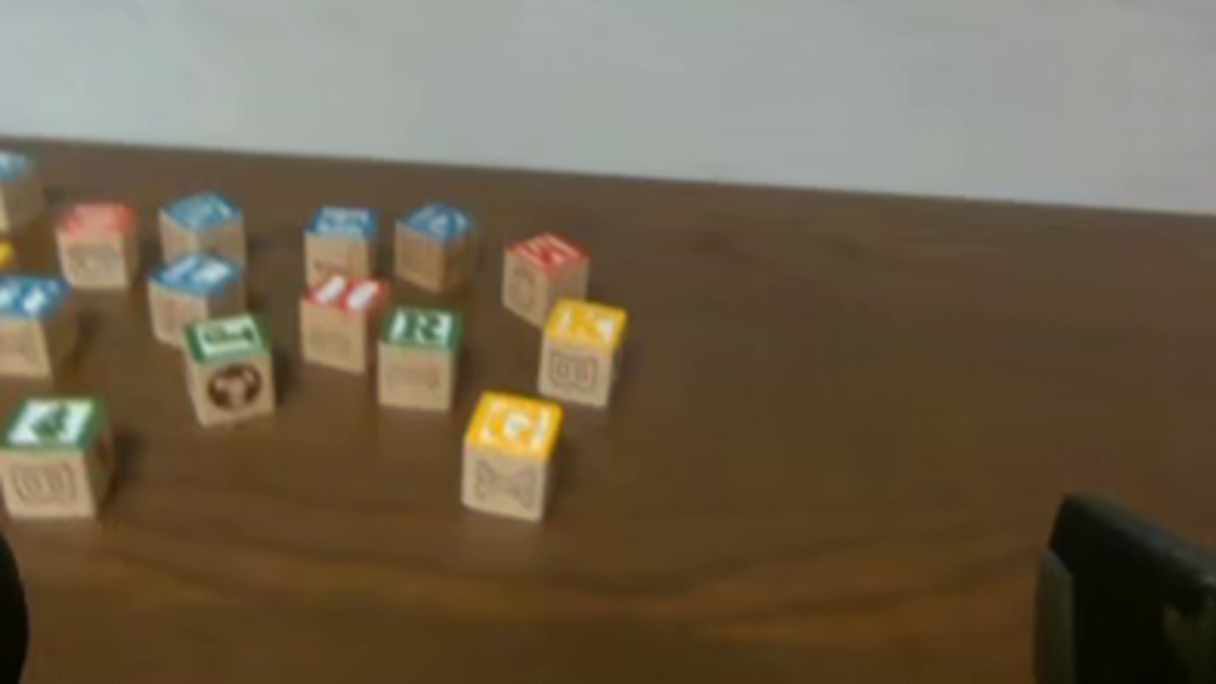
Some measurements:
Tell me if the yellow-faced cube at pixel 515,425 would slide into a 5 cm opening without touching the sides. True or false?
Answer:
True.
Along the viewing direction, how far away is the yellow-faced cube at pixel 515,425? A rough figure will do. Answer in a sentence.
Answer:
Seen from the camera, the yellow-faced cube at pixel 515,425 lies at a depth of 14 in.
